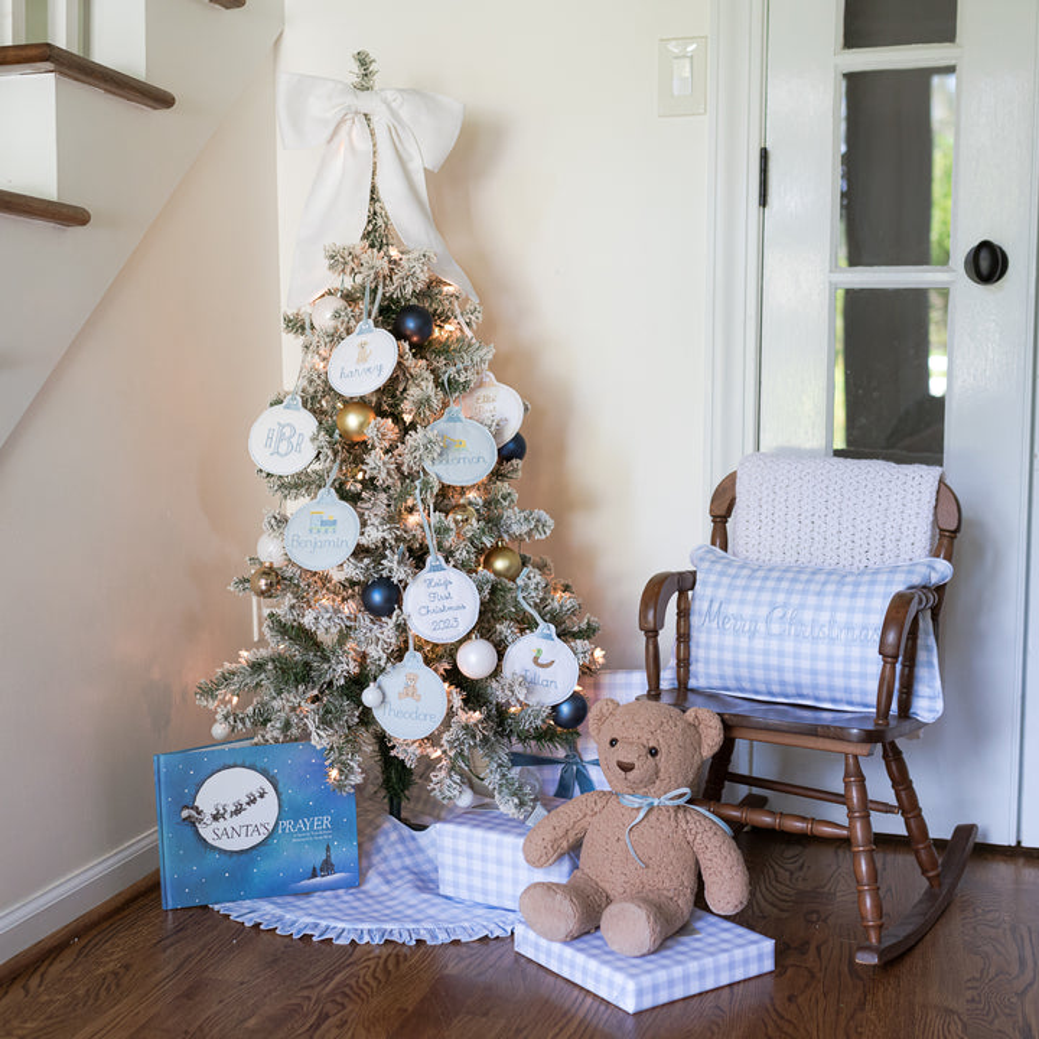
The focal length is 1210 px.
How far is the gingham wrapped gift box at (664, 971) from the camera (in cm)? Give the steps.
Edges: (521, 955), (772, 940)
Real size ~ 36.1 cm
Size in pixels = sqrt((772 - 521)**2 + (955 - 940)**2) = 251 px
Distance = focal length * real size / size in pixels = 1210 * 36.1 / 251 = 174.0 cm
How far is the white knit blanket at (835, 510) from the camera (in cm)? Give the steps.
Edges: (732, 510), (936, 529)
Real size ~ 36.8 cm
Size in pixels = sqrt((936 - 732)**2 + (529 - 510)**2) = 205 px
Distance = focal length * real size / size in pixels = 1210 * 36.8 / 205 = 217.2 cm
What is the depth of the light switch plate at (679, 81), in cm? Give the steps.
Edges: (682, 37), (682, 116)
Real size ~ 15.7 cm
Size in pixels = 116 - 37 = 79 px
Distance = focal length * real size / size in pixels = 1210 * 15.7 / 79 = 240.5 cm
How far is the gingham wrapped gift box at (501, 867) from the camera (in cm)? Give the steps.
Edges: (435, 838), (576, 866)
Real size ~ 23.8 cm
Size in pixels = sqrt((576 - 435)**2 + (866 - 838)**2) = 144 px
Distance = focal length * real size / size in pixels = 1210 * 23.8 / 144 = 200.0 cm
